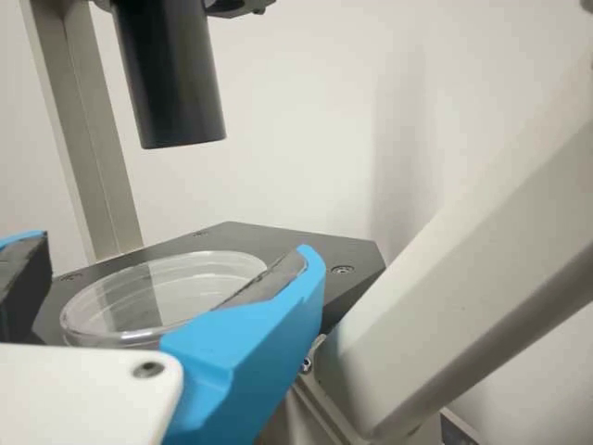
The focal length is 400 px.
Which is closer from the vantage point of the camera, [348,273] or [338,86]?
[348,273]

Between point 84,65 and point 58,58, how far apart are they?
0.016m

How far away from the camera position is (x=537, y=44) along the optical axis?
0.894 feet

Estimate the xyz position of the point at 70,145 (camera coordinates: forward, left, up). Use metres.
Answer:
(0.285, 0.158, 0.054)

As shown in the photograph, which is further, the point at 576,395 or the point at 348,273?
the point at 576,395

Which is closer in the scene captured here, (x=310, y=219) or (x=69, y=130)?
(x=69, y=130)

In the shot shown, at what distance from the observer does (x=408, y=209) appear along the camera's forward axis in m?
0.370

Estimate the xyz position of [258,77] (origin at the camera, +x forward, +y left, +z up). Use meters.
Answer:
(0.433, 0.041, 0.154)

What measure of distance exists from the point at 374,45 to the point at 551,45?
0.133 meters

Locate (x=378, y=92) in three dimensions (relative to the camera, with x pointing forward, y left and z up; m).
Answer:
(0.357, -0.072, 0.114)

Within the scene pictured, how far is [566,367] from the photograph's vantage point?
12.03 inches

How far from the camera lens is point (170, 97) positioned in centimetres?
19.4

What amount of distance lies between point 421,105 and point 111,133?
0.244 m

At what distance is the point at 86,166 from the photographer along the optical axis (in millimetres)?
294

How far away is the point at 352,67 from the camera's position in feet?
1.200

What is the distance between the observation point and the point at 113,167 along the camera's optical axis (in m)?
0.306

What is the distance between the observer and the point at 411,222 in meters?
0.371

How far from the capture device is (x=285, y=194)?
1.502ft

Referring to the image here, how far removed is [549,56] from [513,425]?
294 mm

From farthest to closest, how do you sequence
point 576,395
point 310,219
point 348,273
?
point 310,219 > point 576,395 > point 348,273

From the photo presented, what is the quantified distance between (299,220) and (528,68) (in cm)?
25.7

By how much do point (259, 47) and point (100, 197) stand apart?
22.8 centimetres

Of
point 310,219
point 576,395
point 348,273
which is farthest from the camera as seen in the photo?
point 310,219
